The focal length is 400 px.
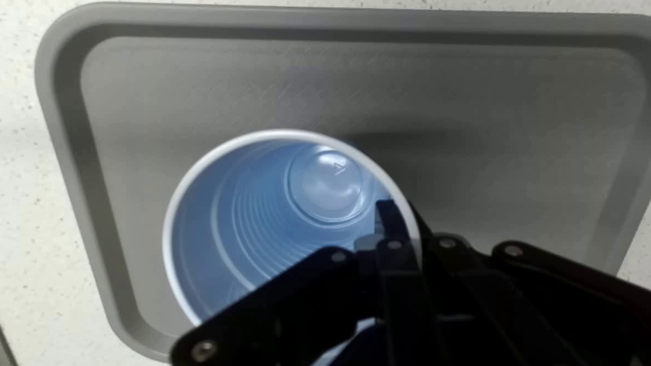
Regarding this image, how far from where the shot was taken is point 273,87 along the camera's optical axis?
0.872 feet

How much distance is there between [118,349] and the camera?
38.3 cm

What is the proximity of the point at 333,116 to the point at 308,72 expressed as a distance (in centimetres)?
3.4

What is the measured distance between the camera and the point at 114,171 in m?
0.29

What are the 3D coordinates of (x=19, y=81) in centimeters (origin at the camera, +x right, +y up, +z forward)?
(-20.4, 6.8, 26.7)

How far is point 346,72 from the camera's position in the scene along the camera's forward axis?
0.26 meters

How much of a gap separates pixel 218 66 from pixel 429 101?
14.1 centimetres

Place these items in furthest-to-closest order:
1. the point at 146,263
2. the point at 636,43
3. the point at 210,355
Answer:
the point at 146,263 > the point at 636,43 > the point at 210,355

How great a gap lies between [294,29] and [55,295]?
311 mm

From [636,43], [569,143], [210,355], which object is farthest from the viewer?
[569,143]

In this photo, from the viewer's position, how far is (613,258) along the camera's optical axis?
0.31 meters

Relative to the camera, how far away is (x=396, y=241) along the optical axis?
125 mm

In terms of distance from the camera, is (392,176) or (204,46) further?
(392,176)

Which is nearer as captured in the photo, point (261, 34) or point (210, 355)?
point (210, 355)

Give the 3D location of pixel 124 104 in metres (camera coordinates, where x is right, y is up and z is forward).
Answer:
(-0.136, 0.053, 0.272)

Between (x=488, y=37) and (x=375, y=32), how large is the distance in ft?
0.23

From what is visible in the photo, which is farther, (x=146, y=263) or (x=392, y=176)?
(x=146, y=263)

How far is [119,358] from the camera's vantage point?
1.274ft

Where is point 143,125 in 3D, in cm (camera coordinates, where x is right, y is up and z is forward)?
(-12.6, 4.0, 27.9)

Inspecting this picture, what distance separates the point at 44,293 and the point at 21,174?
0.385 feet

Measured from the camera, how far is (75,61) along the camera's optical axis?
254mm

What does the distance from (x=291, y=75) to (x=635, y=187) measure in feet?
0.83

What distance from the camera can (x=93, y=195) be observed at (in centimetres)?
29.4
